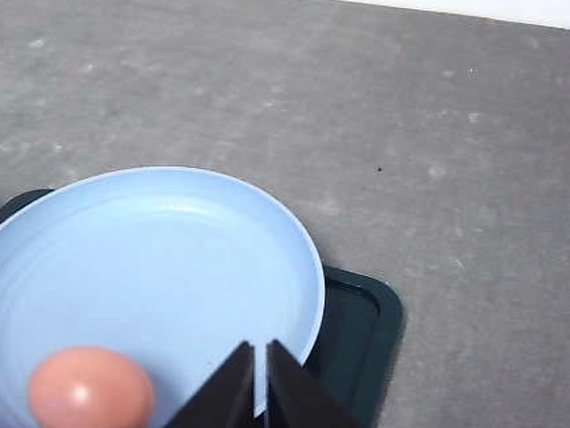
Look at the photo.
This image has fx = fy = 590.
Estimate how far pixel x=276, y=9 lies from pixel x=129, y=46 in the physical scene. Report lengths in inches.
Around 6.6 inches.

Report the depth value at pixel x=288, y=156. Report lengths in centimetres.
Around 45.3 centimetres.

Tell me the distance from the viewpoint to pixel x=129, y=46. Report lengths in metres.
Around 0.583 metres.

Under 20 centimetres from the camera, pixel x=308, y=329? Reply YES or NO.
NO.

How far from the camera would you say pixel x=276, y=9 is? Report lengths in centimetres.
Around 64.8 centimetres.

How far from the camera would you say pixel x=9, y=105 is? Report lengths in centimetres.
Around 50.4 centimetres.

